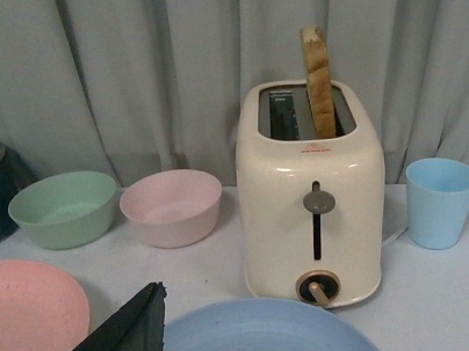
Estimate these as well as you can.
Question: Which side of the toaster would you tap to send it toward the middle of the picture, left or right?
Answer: right

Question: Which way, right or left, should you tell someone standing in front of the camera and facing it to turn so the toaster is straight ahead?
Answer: left

